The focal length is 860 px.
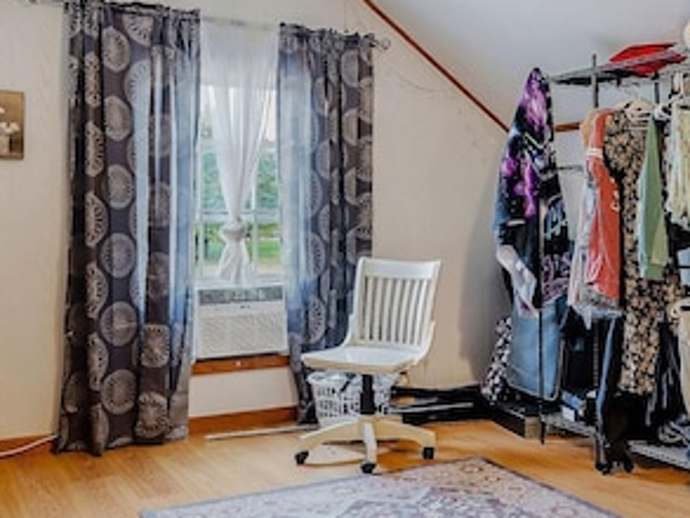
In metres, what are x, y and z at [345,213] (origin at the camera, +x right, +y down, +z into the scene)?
(0.01, -0.25, 4.66)

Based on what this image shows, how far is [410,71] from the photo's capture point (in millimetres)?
4917

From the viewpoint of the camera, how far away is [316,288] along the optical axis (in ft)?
15.0

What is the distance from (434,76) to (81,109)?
200 cm

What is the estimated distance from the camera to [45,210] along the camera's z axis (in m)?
4.13

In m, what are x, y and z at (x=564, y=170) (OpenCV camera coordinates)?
(1.17, -0.47, 4.52)

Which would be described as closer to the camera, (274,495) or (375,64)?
(274,495)

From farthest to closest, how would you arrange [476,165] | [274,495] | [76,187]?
[476,165] → [76,187] → [274,495]

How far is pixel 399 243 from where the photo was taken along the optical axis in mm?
4923

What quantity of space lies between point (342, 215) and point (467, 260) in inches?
35.8

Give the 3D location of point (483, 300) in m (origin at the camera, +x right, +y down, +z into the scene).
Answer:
(0.84, 0.24, 5.12)

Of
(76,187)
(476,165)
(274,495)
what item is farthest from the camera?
(476,165)

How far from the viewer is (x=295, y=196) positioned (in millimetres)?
4584

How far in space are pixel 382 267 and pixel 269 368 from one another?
838 mm

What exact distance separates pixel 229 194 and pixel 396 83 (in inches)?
46.7

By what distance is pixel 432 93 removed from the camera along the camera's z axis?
16.3ft

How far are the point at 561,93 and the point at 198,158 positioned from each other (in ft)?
6.46

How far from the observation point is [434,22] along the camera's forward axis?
464 cm

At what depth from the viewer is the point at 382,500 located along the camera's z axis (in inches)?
132

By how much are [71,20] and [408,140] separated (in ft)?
6.22

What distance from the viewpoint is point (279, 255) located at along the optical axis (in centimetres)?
466

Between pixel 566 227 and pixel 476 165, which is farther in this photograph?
pixel 476 165

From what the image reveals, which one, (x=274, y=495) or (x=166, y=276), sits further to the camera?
(x=166, y=276)
